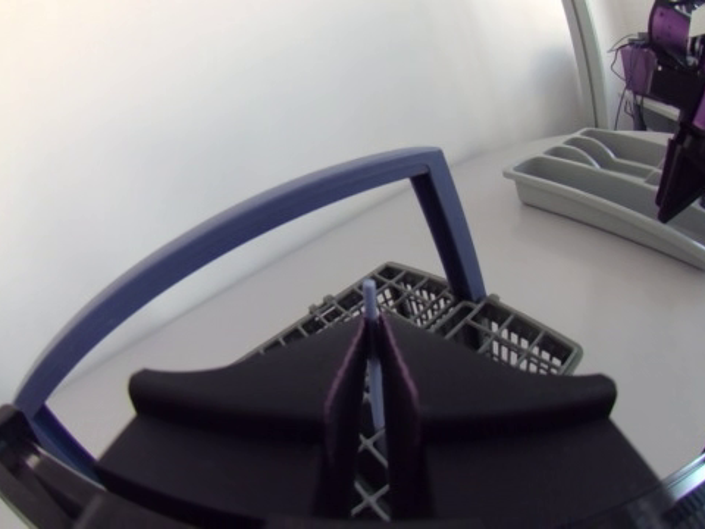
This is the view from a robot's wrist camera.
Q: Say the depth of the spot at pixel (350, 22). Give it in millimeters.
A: It's 528 millimeters away.
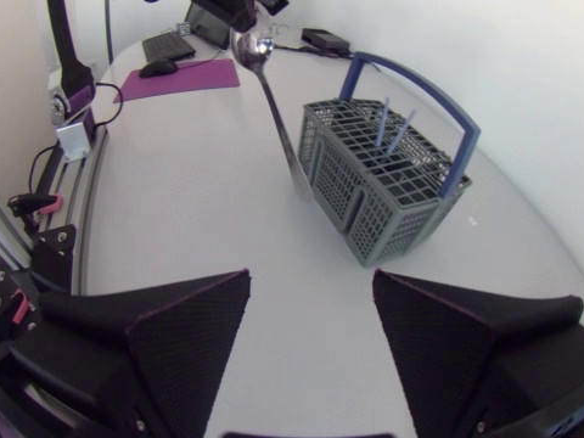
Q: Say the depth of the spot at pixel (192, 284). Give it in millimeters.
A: It's 80 millimeters away.
